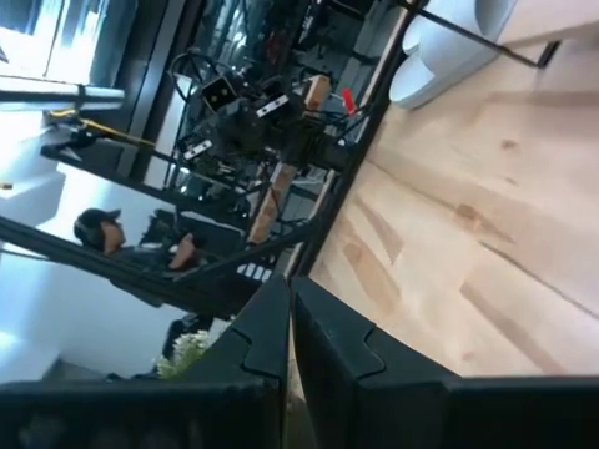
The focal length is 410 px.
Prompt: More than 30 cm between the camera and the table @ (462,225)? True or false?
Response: True.

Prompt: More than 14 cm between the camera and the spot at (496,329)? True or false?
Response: True.

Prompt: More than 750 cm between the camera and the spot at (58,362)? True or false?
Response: False.

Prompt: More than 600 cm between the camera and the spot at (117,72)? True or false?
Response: False.

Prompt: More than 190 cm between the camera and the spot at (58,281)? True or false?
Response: True.

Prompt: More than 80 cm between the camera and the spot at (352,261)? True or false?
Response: False.

